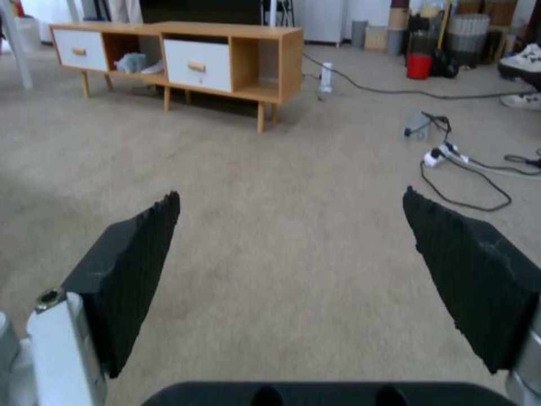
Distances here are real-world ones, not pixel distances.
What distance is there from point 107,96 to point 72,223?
4.736 ft

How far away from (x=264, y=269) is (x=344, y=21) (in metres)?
4.12

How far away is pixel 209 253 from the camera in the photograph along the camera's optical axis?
852 millimetres

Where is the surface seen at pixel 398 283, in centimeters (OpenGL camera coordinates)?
(35.8, -17.2, -76.3)

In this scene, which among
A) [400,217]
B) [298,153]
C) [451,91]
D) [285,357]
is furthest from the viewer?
[451,91]

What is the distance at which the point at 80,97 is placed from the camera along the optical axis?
2080mm

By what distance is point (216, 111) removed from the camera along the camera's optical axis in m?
1.83

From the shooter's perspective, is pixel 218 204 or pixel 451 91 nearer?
pixel 218 204

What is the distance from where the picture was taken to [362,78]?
2557mm

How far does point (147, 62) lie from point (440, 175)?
190.2 centimetres

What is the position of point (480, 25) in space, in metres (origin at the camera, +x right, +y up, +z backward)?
(2.118, 1.322, -2.750)

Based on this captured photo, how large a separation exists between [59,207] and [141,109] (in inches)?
38.09

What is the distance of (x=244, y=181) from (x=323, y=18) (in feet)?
11.58

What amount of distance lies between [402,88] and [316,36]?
218.0 centimetres

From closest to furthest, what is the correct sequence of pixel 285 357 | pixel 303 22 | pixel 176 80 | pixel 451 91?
pixel 285 357 → pixel 176 80 → pixel 451 91 → pixel 303 22

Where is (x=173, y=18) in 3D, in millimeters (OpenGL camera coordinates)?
(-688, 972, -1944)

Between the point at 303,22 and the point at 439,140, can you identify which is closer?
the point at 439,140

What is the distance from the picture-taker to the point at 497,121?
1703mm

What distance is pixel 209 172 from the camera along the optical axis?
1.23 metres

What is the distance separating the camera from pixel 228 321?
678mm

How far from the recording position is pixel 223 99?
6.693ft

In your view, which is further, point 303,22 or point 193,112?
point 303,22

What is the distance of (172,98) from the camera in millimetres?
2075
